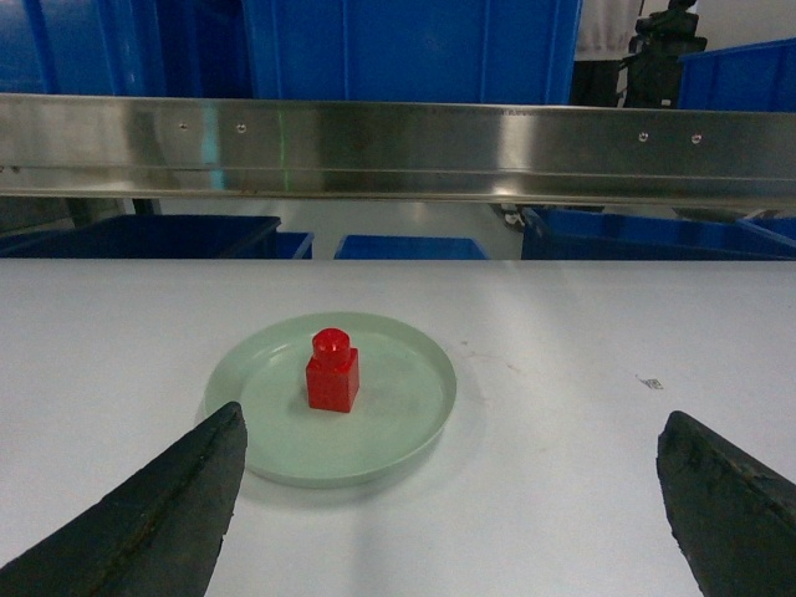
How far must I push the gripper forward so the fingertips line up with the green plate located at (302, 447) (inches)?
6.5 inches
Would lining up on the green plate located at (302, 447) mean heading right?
no
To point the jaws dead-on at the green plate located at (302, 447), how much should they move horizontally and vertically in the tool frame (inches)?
3.2 inches to the left, 7.0 inches down
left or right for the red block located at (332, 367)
left
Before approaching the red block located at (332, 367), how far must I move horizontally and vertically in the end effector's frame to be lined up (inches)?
2.5 inches to the left, 5.5 inches down
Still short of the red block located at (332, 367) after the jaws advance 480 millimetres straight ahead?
no
